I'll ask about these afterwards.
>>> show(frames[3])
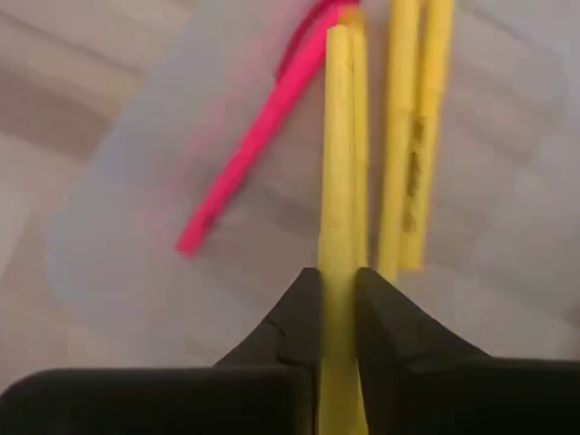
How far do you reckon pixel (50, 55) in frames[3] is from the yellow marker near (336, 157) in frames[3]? 15.4 cm
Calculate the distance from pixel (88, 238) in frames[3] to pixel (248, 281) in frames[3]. 7.7 cm
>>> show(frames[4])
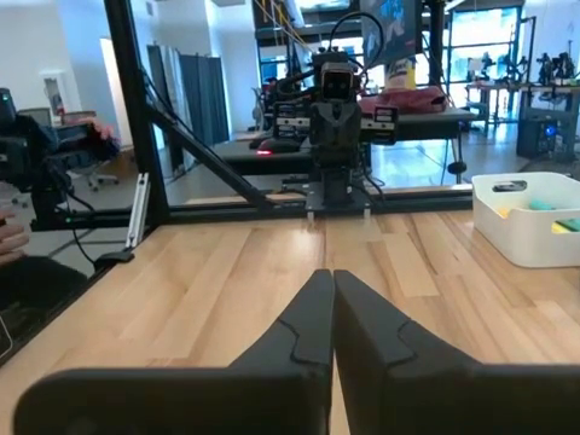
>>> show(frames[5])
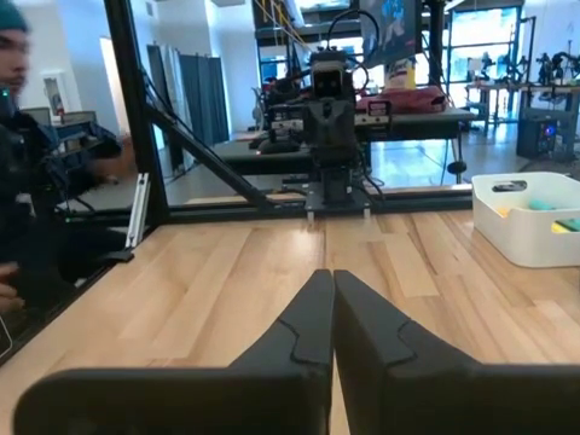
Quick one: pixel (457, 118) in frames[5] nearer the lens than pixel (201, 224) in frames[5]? no
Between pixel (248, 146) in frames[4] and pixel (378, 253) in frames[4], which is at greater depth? pixel (248, 146) in frames[4]
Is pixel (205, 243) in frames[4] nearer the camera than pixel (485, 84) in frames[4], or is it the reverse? pixel (205, 243) in frames[4]
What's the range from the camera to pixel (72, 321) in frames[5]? 47.3 cm
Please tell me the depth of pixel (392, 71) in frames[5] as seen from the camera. 132.1 cm
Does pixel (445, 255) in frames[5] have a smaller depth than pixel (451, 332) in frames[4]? no
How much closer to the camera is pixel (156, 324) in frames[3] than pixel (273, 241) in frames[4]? 48.2 cm
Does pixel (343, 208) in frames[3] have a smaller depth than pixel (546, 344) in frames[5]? yes
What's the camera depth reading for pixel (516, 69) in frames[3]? 18.6 cm
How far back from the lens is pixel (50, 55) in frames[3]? 18.6 cm
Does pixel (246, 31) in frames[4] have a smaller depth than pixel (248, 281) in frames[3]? no
